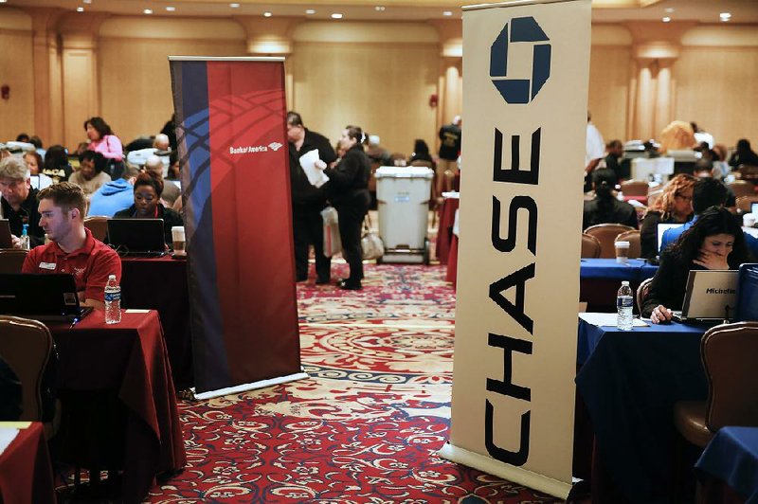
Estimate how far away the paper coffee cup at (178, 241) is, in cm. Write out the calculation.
Opposite edges: (178, 226), (179, 256)
Physical span: about 18.5 cm
Apparent span = sqrt((179 - 178)^2 + (256 - 226)^2) = 30 px
Focal length: about 950 px
Distance from the camera = focal length * physical span / apparent span = 950 * 18.5 / 30 = 585.8 cm
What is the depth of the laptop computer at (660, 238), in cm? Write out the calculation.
Opposite edges: (682, 224), (658, 254)
Physical span: about 24.6 cm
Apparent span = sqrt((682 - 658)^2 + (254 - 224)^2) = 38 px
Distance from the camera = focal length * physical span / apparent span = 950 * 24.6 / 38 = 615.0 cm
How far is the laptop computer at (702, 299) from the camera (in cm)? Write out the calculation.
Opposite edges: (674, 312), (733, 312)
Physical span: about 25.4 cm
Apparent span = 733 - 674 = 59 px
Distance from the camera = focal length * physical span / apparent span = 950 * 25.4 / 59 = 409.0 cm
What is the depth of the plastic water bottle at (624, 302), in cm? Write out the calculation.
Opposite edges: (624, 280), (624, 330)
Physical span: about 21.1 cm
Apparent span = 330 - 280 = 50 px
Distance from the camera = focal length * physical span / apparent span = 950 * 21.1 / 50 = 400.9 cm
